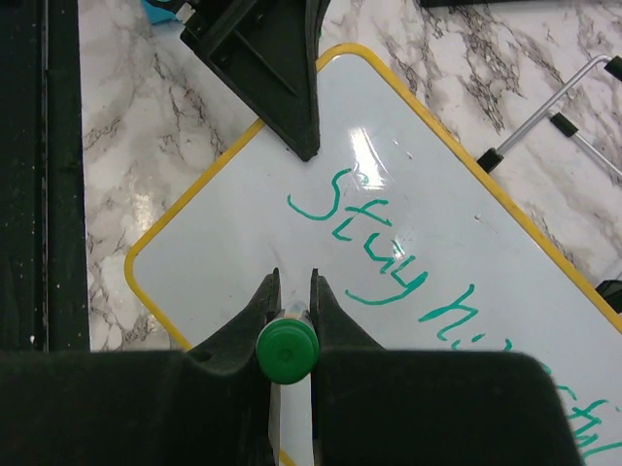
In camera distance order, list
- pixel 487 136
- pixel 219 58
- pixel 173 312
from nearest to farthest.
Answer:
pixel 219 58, pixel 173 312, pixel 487 136

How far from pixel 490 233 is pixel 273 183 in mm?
130

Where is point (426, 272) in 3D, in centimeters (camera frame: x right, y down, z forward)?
(6.5, 2.2, 22.2)

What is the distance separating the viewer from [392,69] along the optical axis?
0.38m

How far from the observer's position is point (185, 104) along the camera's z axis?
1.112 feet

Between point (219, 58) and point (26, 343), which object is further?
point (26, 343)

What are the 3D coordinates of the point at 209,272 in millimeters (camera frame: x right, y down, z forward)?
(-65, 23, 239)

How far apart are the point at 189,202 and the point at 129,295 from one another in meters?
0.10

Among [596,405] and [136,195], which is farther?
[136,195]

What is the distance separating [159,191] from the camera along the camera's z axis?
31.1 centimetres

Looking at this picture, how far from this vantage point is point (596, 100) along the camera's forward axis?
15.55 inches

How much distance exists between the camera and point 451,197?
22.0cm

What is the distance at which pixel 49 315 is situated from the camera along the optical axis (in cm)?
28.2

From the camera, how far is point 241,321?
98mm

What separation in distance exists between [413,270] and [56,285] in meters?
0.26

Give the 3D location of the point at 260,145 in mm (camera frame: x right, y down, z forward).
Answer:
(-32, -54, 230)

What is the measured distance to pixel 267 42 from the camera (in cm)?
20.6

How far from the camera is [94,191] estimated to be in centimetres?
30.5

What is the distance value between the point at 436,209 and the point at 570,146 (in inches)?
9.77

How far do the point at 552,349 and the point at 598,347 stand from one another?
0.03m

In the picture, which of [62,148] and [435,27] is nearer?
[62,148]

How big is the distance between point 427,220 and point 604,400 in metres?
0.15

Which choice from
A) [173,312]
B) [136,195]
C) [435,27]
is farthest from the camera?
[435,27]
